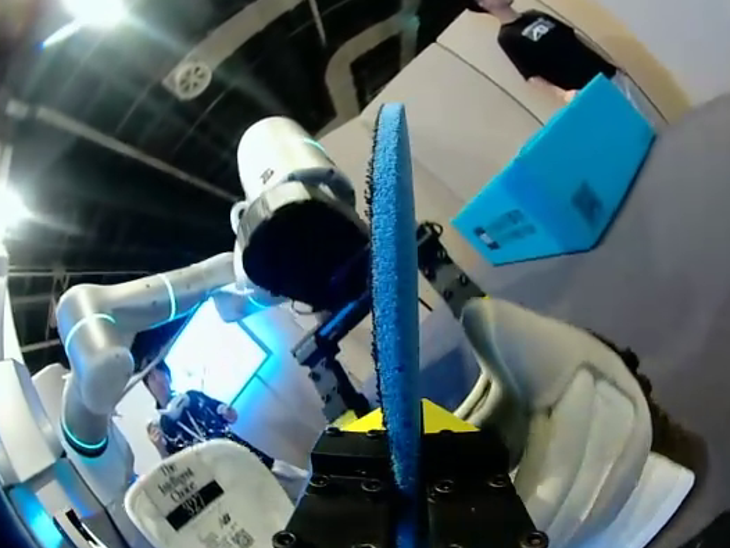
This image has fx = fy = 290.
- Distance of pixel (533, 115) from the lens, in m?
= 1.49
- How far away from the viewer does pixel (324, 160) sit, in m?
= 0.26
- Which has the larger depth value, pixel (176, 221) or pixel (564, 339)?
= pixel (176, 221)
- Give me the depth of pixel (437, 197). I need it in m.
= 1.76
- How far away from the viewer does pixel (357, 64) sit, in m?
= 4.09
